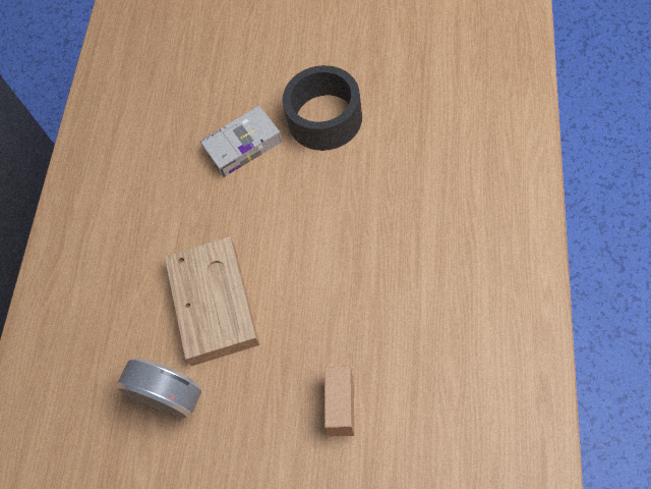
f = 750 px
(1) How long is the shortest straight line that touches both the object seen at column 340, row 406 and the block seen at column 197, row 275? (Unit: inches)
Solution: 3.5 inches
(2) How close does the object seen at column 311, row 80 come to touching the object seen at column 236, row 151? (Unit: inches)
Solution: 0.6 inches
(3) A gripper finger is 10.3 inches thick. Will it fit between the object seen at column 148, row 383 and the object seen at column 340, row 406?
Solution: no
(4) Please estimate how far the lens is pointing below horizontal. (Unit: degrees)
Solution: 63 deg
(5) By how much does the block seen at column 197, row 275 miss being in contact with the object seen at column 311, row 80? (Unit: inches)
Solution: 6.3 inches
